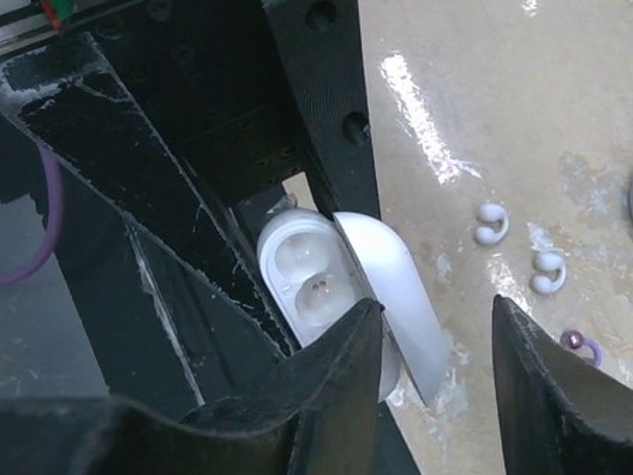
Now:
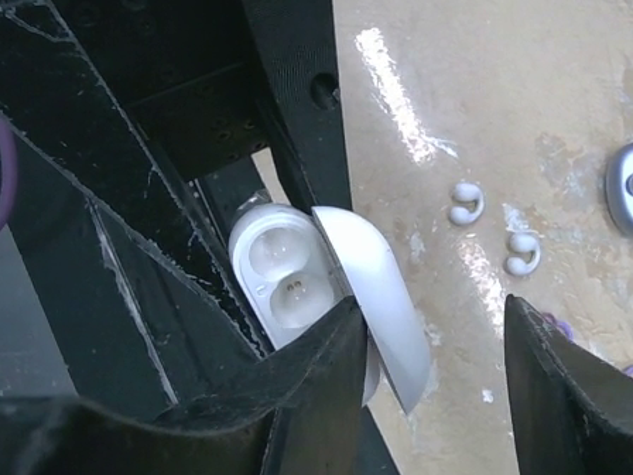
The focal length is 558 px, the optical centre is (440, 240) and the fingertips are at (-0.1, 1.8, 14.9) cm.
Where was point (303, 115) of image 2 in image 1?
[336, 149]
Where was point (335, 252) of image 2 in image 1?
[356, 255]
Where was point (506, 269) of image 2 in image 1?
[533, 288]
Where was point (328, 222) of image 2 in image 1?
[349, 227]
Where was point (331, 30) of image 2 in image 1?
[361, 74]
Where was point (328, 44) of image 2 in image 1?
[359, 86]
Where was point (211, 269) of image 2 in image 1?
[253, 295]
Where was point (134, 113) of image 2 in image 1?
[183, 152]
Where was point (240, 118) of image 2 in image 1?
[277, 147]
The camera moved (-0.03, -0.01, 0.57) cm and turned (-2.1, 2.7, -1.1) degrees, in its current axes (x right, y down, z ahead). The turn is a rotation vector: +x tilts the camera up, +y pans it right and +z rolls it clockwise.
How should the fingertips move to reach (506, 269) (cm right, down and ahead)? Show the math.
Match in image 1: (533, 288)
Lens distortion: small
With the camera's turn undone = (533, 288) rotated by (2.1, -2.7, 1.1) degrees = (505, 269)
Disparity in x = 505 - 506 = -1 px, too small to triangulate
Depth: about 37.0 cm
Right of the camera = (x - centre x) * depth / focal length = (506 - 440) * 37.0 / 558 = 4.4 cm
Down from the camera = (y - centre y) * depth / focal length = (269 - 240) * 37.0 / 558 = 1.9 cm
Offset = (right, down, depth) - fingertips = (4.4, 1.9, 37.0) - (-0.1, 1.8, 14.9) = (4.5, 0.1, 22.1) cm
Between the fingers? no
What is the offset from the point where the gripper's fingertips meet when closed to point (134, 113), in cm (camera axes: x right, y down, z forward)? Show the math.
Match in image 1: (183, 152)
Lens distortion: too large to triangulate
Depth: about 14.1 cm
Right of the camera = (x - centre x) * depth / focal length = (134 - 440) * 14.1 / 558 = -7.7 cm
Down from the camera = (y - centre y) * depth / focal length = (113 - 240) * 14.1 / 558 = -3.2 cm
Offset = (right, down, depth) - fingertips = (-7.7, -3.2, 14.1) - (-0.1, 1.8, 14.9) = (-7.6, -5.0, -0.8) cm
Between the fingers? no
